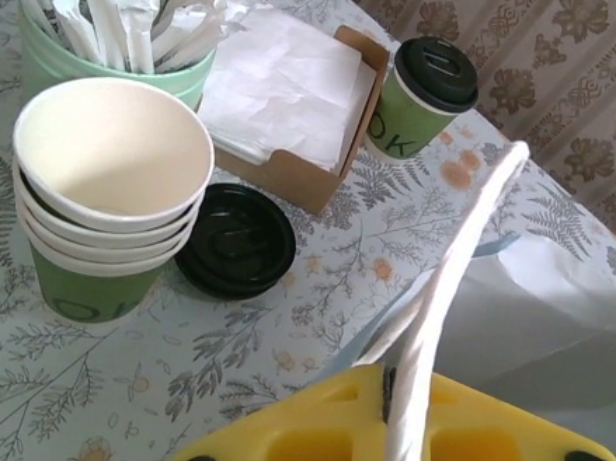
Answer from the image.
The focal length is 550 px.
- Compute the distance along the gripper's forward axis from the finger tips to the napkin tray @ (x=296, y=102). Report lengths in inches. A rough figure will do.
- about 17 inches
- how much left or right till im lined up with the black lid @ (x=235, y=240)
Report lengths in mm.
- left by 113 millimeters
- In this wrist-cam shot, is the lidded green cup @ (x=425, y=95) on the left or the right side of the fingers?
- right
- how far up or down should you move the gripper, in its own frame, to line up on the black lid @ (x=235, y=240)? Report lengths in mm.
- down by 143 millimeters
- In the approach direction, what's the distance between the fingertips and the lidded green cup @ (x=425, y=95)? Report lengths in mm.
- about 415 millimeters
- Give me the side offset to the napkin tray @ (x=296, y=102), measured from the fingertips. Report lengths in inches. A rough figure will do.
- left by 3 inches
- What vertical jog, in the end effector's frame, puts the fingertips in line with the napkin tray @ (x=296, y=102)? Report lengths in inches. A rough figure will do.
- down by 3 inches
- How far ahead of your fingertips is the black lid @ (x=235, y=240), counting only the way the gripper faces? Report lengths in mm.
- about 291 millimeters
